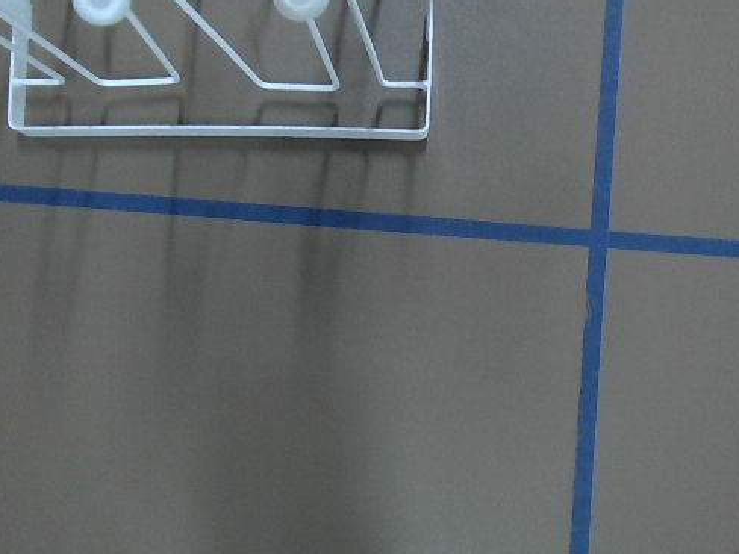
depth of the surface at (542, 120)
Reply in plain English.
In this image, the depth of the surface at (542, 120) is roughly 38.5 cm.
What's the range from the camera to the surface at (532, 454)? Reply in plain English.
The depth at the surface at (532, 454) is 37.3 cm.
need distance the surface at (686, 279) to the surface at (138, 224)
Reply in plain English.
The distance of the surface at (686, 279) from the surface at (138, 224) is about 30.3 cm.
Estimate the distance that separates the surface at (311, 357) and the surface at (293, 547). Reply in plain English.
Between the surface at (311, 357) and the surface at (293, 547), the distance is 10.1 cm.
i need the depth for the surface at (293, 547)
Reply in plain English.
From the viewpoint of this photo, the surface at (293, 547) is 37.7 cm away.
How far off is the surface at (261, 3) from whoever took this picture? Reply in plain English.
The surface at (261, 3) sits 39.8 cm from the camera.
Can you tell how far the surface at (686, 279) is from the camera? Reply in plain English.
In this image, the depth of the surface at (686, 279) is roughly 37.4 cm.
